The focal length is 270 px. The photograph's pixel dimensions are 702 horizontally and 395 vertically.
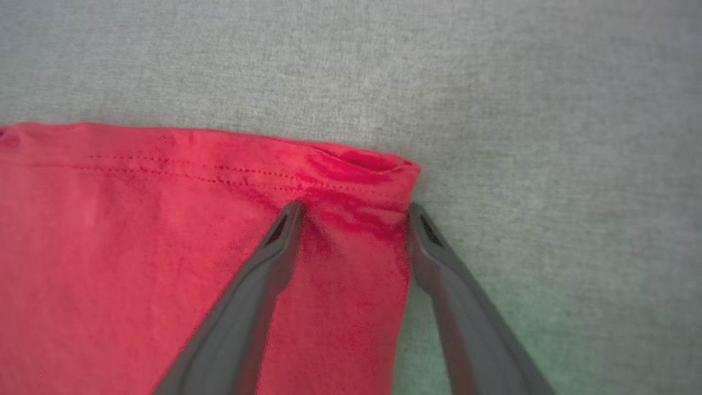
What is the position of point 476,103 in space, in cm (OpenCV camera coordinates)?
(5.1, -3.6, 10.7)

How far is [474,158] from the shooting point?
0.106 meters

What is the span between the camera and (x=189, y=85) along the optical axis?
134 mm

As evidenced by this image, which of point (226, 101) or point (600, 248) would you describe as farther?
point (226, 101)

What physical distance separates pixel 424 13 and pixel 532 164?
0.252 ft

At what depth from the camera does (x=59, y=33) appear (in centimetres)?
14.1

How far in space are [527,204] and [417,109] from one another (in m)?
0.058

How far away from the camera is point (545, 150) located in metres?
0.103

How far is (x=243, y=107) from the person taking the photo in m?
0.128

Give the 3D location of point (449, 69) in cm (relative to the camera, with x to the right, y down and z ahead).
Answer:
(4.1, -5.1, 11.0)

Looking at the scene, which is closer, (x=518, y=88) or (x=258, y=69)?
(x=518, y=88)

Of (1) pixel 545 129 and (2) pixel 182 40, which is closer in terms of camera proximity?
(1) pixel 545 129

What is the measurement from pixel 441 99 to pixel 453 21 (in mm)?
33

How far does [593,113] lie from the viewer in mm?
98

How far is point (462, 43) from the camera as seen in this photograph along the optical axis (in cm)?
10.9

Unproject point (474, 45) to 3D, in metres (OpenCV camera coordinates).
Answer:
(0.051, -0.061, 0.107)

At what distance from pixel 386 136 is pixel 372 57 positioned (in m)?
0.035

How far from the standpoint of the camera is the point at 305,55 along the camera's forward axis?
0.122 m

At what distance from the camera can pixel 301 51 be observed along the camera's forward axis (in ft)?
0.402

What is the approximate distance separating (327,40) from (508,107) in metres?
0.083

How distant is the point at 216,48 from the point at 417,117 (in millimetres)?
104
